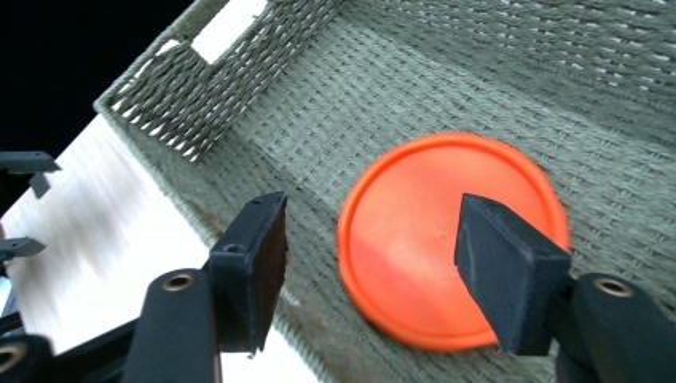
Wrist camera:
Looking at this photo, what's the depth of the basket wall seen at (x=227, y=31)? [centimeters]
About 44.5 centimeters
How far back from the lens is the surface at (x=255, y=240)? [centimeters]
About 7.5 centimeters
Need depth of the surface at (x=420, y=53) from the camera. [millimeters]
About 320 millimeters
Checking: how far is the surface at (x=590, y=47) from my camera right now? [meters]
About 0.233 meters
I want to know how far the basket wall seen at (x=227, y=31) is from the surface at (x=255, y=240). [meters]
About 0.447 meters
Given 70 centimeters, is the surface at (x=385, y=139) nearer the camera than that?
Yes
